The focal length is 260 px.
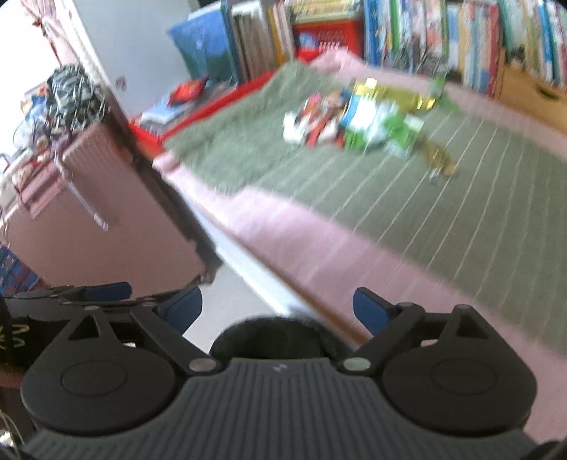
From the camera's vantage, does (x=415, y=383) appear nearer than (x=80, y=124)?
Yes

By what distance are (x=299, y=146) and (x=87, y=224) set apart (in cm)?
64.9

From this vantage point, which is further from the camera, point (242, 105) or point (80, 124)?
point (80, 124)

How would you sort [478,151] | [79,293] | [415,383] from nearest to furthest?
[415,383] < [79,293] < [478,151]

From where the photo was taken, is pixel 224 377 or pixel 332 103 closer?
pixel 224 377

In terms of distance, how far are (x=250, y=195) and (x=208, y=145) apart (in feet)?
0.568

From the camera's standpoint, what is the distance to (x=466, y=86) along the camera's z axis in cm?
46.3

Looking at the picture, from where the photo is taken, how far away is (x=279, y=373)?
5.4 cm

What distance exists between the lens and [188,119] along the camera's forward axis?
18.91 inches

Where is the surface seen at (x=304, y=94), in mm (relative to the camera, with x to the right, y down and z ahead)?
(52, -279, 510)

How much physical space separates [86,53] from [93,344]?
814 mm

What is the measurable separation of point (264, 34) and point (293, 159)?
0.483 meters

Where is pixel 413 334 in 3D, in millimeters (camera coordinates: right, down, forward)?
(42, 34, 71)

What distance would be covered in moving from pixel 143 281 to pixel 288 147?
0.773 meters

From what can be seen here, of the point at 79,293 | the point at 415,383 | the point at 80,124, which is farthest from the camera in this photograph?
the point at 80,124

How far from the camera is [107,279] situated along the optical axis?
0.752 metres

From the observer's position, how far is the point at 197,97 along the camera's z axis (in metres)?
0.537

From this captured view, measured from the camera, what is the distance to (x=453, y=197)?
26.9cm

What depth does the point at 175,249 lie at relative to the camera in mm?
905

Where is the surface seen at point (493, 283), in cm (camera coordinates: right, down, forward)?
(21.2, 5.7, 19.5)

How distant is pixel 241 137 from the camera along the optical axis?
45.5 cm

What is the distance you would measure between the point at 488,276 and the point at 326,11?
71.8 centimetres

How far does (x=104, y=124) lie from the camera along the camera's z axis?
1.880 ft
